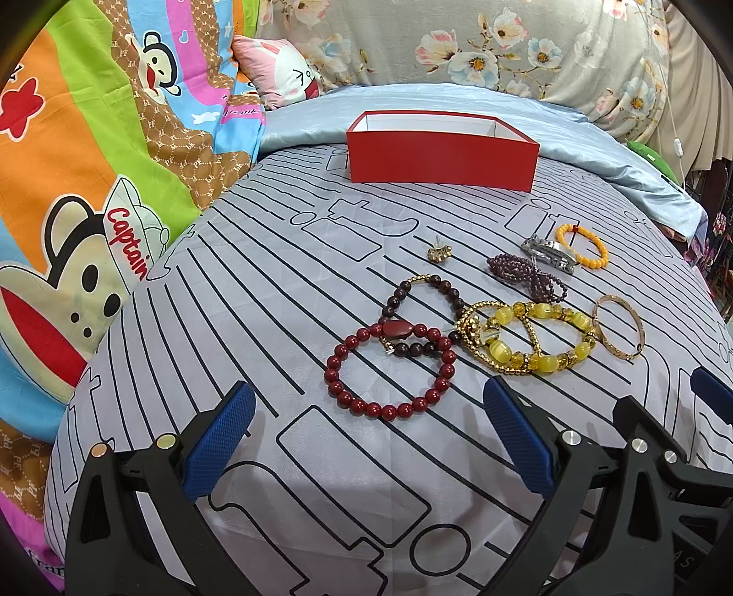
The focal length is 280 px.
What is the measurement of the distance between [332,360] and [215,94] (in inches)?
28.07

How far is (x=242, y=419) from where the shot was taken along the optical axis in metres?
0.10

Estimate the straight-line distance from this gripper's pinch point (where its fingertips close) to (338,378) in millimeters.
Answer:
20

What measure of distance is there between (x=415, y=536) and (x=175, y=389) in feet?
0.51

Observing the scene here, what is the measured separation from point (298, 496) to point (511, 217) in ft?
0.93

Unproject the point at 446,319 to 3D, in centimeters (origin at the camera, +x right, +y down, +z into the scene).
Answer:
(4.9, 1.4, 16.9)

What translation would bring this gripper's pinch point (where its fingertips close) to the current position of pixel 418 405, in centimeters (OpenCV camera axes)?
(2.5, 1.7, -0.3)

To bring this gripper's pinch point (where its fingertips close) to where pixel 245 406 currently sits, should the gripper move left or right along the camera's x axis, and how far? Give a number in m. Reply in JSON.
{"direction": "left", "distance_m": 0.052}

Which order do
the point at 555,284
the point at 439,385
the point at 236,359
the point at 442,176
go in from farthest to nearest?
the point at 442,176 → the point at 555,284 → the point at 236,359 → the point at 439,385

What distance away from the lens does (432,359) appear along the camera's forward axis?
0.490 ft

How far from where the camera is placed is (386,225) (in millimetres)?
244

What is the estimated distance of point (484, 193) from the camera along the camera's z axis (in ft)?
0.94

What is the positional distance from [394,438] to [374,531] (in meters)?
0.05

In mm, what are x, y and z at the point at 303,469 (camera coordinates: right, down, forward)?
(-29, 79, 110)

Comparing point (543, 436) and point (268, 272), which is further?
point (268, 272)

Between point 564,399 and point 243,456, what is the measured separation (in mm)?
172

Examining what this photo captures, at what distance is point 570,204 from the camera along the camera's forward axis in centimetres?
27.1

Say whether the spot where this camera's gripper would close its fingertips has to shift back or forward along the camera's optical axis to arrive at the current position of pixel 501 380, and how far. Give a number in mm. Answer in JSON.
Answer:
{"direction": "back", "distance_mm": 27}

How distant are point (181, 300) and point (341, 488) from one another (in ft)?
0.60

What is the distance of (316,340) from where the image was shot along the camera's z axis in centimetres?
16.4

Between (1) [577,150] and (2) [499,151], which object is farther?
(1) [577,150]

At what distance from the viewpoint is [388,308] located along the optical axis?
0.17 meters

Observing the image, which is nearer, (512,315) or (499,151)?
(512,315)

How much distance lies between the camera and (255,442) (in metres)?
0.12

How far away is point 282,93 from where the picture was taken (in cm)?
75.8

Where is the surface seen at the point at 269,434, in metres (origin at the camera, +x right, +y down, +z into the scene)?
(-0.049, 0.068, 0.123)

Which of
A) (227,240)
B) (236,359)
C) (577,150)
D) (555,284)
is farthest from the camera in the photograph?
(577,150)
